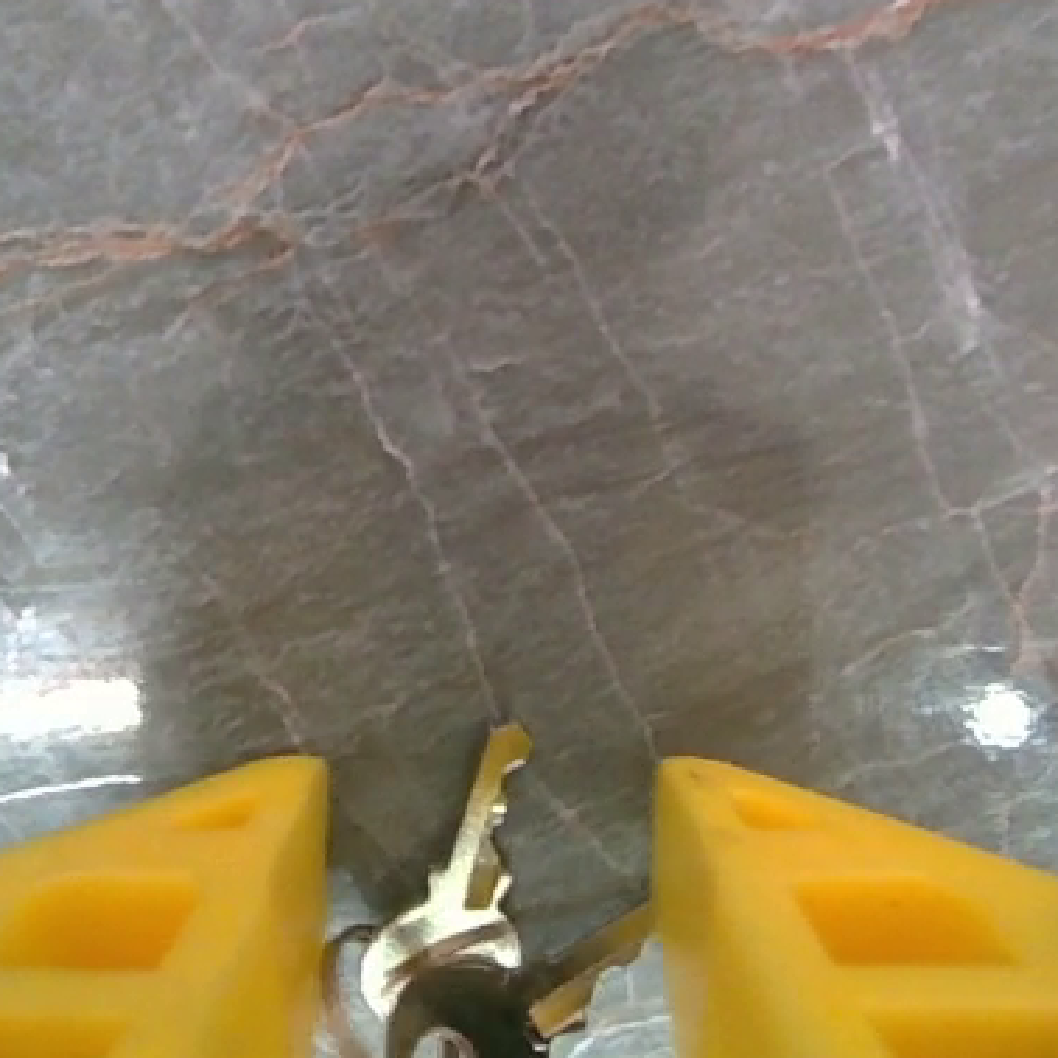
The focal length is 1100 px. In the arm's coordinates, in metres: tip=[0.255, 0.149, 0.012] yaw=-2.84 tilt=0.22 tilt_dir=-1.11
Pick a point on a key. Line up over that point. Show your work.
Key: pixel (457, 925)
Going straight down, the gripper lands at: (499, 808)
Offset right in the image ≈ -0.003 m
Offset up in the image ≈ -0.011 m
Image right, in the arm's axes = (cos(yaw), sin(yaw)) = (cos(-2.84), sin(-2.84)) = (-0.955, -0.297)
Image up, in the arm's axes = (-sin(yaw), cos(yaw)) = (0.297, -0.955)
Move = offset right × image right + offset up × image up = -0.003 × (-0.955, -0.297) + (-0.011) × (0.297, -0.955) = (0.000, 0.011) m
Target = tip + move = (0.255, 0.149) + (0.000, 0.011) = (0.255, 0.160) m
Distance to move = √(0.000² + 0.011²) = 0.011 m
Lined up before moving (within 0.02 m)? 0.011 < 0.02, so yes
